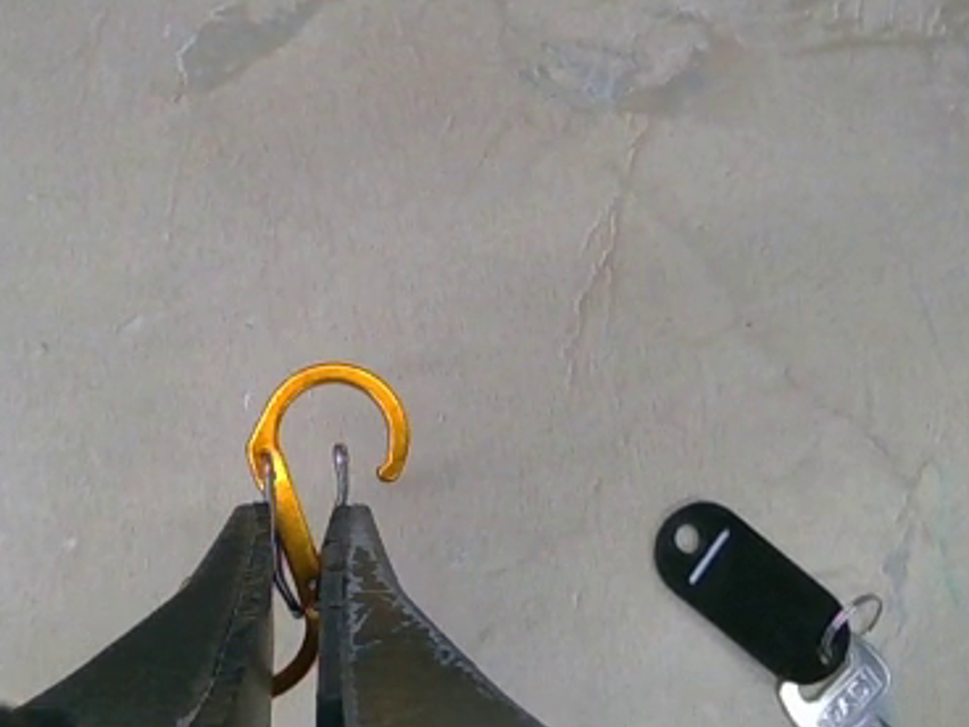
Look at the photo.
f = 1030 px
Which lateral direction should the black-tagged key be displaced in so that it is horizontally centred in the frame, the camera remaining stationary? left
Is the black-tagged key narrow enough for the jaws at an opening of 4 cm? yes
